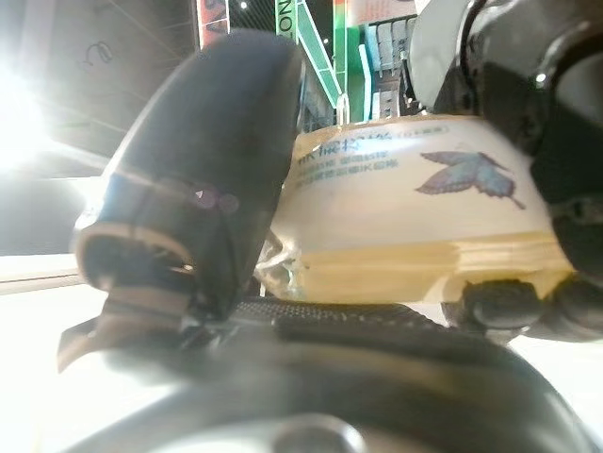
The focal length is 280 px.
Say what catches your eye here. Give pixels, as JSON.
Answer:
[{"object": "bottle", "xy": [415, 222]}]

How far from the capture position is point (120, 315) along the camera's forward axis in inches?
2.24
